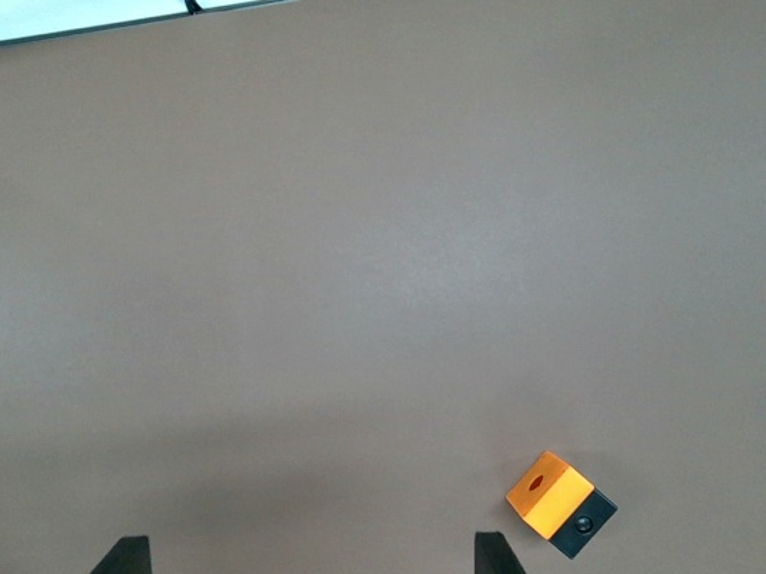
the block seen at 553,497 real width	8.8 cm
